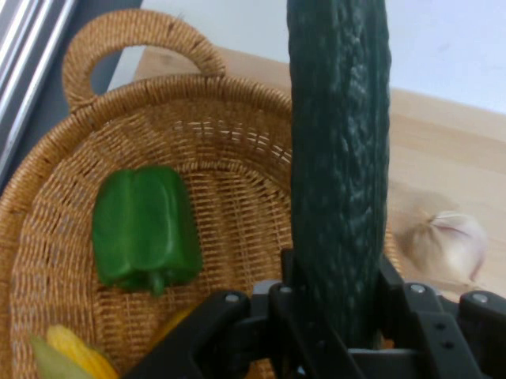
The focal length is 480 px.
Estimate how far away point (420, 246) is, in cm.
31.8
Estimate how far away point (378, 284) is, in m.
0.15
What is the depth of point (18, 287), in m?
0.32
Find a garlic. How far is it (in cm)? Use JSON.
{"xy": [447, 249], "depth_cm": 30.3}
